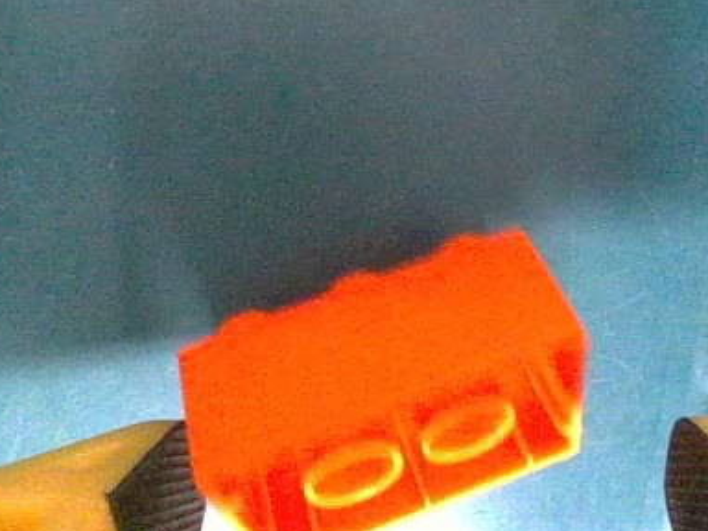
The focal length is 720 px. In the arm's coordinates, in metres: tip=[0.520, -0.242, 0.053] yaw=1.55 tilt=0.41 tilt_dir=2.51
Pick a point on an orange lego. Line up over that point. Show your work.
Orange lego: pixel (378, 391)
Spot straight below the gripper: (434, 452)
Gap right in the picture ≈ -0.007 m
Gap up in the picture ≈ 0.012 m
Picture right, in the arm's axes = (cos(yaw), sin(yaw)) = (cos(1.55), sin(1.55)) = (0.021, 1.000)
Picture up, in the arm's axes = (-sin(yaw), cos(yaw)) = (-1.000, 0.021)
Move = gap right × picture right + gap up × picture up = -0.007 × (0.021, 1.000) + 0.012 × (-1.000, 0.021) = (-0.012, -0.007) m
Target = tip + move = (0.520, -0.242) + (-0.012, -0.007) = (0.508, -0.249) m
Length of the move = √((-0.012)² + (-0.007)²) = 0.014 m
Already lined up (within 0.02 m)? 0.014 < 0.02, so yes
